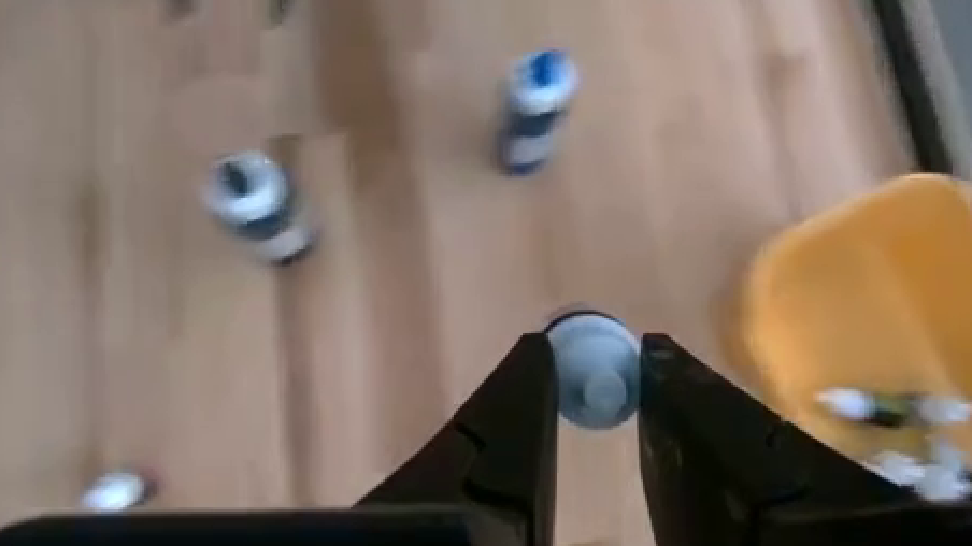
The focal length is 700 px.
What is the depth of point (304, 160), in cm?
40.3
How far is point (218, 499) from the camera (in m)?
0.353
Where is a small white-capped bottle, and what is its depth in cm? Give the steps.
Position in the image: (585, 370)
Endpoints: (593, 312), (593, 428)
Span in the image = 428 - 312 = 116 px
Actual span ≈ 1.9 cm
Depth = focal length * actual span / span in the image = 700 * 1.9 / 116 = 11.5 cm
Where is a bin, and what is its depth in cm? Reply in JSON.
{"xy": [927, 295], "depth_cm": 41.1}
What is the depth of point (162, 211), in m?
0.385
